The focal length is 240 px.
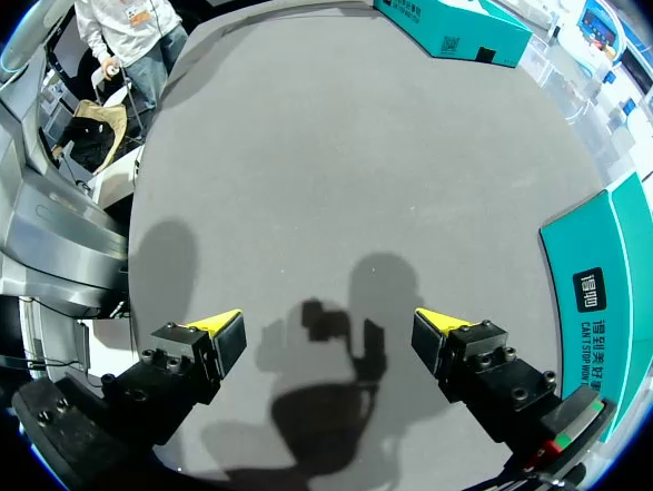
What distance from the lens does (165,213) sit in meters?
0.290

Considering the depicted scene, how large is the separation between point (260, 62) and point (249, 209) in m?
0.341

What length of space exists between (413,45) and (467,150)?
318 millimetres

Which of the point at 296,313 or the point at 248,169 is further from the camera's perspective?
the point at 248,169

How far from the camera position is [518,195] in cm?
25.7

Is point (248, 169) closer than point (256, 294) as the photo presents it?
No

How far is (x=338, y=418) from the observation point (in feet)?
0.692

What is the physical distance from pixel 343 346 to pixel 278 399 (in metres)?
0.098

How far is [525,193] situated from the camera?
10.10 inches

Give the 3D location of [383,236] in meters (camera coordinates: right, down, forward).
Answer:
(0.063, -0.010, 0.259)

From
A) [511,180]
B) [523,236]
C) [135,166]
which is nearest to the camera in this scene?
[523,236]

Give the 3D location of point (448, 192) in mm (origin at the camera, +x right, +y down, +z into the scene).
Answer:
(156, -66, 266)

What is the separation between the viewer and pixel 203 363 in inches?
2.74

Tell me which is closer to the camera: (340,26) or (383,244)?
(383,244)

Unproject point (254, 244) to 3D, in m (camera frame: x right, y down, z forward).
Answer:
(-0.085, -0.001, 0.268)

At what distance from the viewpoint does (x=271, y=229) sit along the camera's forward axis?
0.888 feet

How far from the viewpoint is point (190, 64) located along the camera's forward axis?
1.324 ft

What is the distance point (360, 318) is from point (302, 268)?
0.083m

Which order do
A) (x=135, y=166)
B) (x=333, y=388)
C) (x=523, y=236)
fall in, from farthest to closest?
(x=135, y=166) → (x=523, y=236) → (x=333, y=388)

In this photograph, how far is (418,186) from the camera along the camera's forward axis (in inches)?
10.67

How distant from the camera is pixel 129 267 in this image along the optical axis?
0.895ft

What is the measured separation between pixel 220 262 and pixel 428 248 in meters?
0.245

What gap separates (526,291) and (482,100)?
339mm
